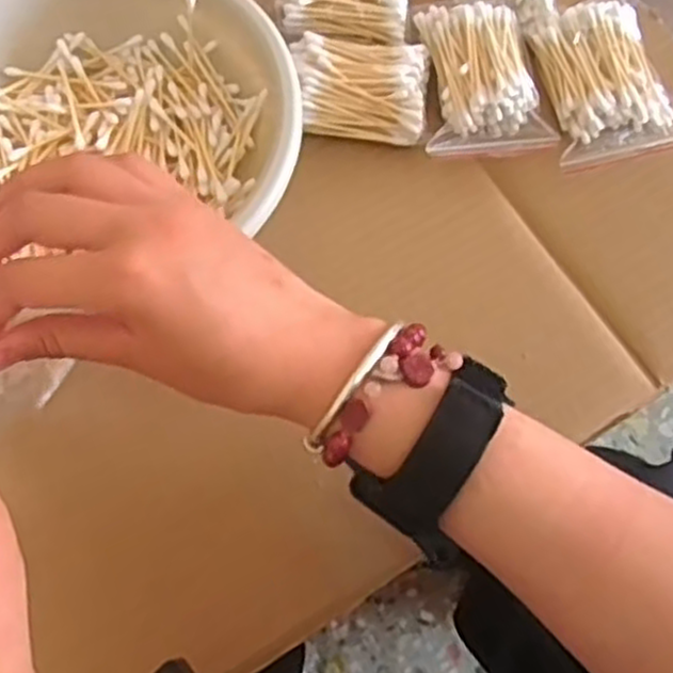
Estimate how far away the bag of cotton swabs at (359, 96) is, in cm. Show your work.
Edge pixels: (294, 64), (429, 64)
True size ≈ 7.6 cm
Apparent size = 429 - 294 = 135 px
Focal length ≈ 790 px
Depth = focal length × true size / apparent size = 790 × 7.6 / 135 = 44.5 cm
